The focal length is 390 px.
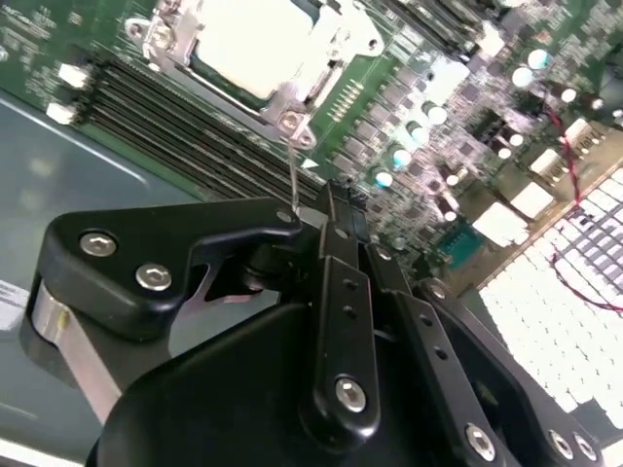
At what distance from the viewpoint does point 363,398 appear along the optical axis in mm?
63

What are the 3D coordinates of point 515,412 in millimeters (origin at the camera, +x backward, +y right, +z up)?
(-85, 46, -40)

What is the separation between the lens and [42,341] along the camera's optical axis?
0.08 metres

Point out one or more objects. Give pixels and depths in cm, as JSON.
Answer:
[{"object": "thin metal socket lever", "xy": [291, 161], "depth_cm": 20.6}]

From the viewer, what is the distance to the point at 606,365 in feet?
0.45

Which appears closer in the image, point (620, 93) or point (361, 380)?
point (361, 380)

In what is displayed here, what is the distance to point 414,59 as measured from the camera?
0.595 feet

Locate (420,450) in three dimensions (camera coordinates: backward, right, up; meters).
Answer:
(-0.066, 0.019, -0.038)

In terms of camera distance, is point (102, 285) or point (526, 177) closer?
point (102, 285)

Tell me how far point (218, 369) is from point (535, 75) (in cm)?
19.8

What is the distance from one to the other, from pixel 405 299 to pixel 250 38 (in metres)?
0.14

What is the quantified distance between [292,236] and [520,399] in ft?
0.22

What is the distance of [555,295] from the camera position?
0.17 metres

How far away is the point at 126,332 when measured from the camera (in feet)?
0.23

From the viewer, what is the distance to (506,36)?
0.16 meters

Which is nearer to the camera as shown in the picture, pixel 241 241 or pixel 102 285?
pixel 102 285

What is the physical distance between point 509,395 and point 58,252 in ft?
0.33

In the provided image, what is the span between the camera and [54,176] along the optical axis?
19.9 centimetres
